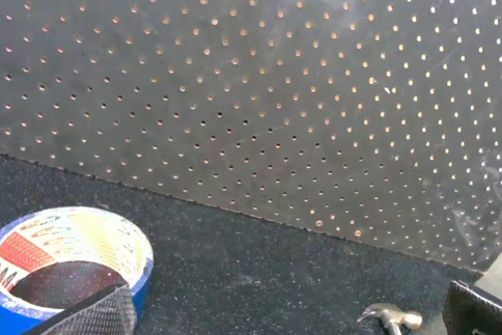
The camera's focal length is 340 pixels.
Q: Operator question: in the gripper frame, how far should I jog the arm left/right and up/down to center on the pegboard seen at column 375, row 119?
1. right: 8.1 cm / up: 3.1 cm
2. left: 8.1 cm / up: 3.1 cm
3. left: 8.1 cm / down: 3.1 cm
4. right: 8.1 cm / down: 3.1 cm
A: 4
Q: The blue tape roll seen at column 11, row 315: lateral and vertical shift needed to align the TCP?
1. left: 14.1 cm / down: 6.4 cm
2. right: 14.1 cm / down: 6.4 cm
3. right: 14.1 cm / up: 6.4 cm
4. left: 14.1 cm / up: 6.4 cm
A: 1
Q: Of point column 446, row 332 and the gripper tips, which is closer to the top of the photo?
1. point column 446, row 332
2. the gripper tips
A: 2
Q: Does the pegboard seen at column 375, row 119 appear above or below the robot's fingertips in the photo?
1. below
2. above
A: 2
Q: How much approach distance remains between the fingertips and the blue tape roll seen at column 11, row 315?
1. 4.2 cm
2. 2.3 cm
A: 1
